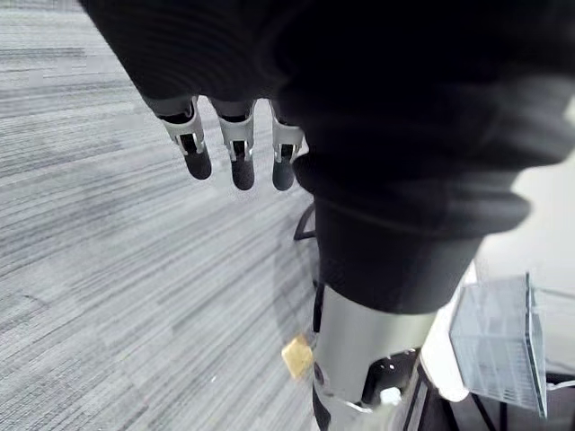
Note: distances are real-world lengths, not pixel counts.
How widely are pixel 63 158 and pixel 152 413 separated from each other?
540 mm

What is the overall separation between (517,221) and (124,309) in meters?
0.659

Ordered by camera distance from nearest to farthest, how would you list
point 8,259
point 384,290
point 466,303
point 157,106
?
point 384,290
point 157,106
point 8,259
point 466,303

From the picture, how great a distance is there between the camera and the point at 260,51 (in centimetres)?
6.0

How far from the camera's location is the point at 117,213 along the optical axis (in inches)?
22.36

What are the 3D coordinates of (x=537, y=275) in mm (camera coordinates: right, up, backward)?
(1294, -270, -1440)

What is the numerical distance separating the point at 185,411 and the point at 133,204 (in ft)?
1.550

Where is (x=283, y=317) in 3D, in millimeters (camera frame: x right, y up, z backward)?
(-34, -283, -825)

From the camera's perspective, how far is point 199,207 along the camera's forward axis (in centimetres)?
68.8

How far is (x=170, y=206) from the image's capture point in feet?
2.096

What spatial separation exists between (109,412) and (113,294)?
0.222 metres

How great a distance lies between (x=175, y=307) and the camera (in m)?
0.622

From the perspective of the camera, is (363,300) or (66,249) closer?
(363,300)

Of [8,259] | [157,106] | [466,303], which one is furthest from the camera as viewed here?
[466,303]

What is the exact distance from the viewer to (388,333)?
0.069 meters

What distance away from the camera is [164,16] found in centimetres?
6.0

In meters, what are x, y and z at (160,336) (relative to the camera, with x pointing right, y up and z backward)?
(-0.293, -0.244, -0.592)

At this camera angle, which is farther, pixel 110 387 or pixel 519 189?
pixel 519 189

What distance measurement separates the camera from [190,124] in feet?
0.444

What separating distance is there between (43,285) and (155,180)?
28.4 cm

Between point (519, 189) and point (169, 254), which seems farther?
point (519, 189)

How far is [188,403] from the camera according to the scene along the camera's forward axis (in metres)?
0.610

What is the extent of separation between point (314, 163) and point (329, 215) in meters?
0.013
